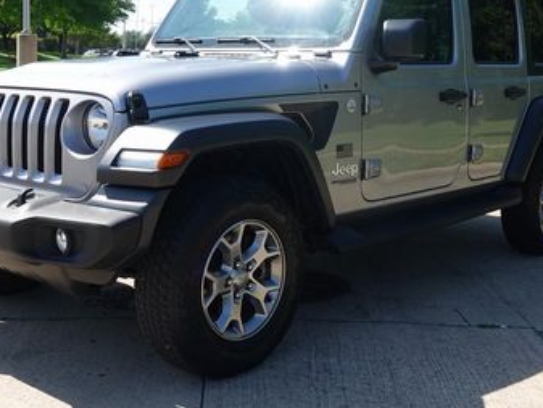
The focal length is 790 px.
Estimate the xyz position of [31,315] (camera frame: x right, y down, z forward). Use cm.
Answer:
(-134, 62, 447)

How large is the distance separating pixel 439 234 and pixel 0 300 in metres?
3.67

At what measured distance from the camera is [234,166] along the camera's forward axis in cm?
378

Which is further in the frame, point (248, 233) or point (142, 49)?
point (142, 49)

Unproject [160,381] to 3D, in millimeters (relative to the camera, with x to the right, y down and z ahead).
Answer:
(-506, 800, 3664)

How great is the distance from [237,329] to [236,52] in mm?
1553

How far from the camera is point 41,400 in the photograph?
11.3ft

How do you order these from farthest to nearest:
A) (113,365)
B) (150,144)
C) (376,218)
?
(376,218), (113,365), (150,144)

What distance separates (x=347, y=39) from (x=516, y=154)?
194 cm

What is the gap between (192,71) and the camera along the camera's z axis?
360 centimetres

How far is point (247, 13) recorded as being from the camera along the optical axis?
4622 millimetres

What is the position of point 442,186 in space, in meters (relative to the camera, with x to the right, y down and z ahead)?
(1.06, -0.11, 4.95)

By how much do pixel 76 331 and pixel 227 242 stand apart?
3.85ft

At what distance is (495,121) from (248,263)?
2.43 m

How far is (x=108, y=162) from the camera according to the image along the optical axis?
323 cm

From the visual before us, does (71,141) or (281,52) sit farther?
(281,52)

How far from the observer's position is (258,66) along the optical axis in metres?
3.80

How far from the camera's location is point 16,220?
10.6 ft

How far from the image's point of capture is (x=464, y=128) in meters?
5.00

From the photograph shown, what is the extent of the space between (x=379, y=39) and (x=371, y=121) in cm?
45

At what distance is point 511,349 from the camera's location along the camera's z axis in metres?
4.19

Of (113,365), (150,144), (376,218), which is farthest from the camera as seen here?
(376,218)
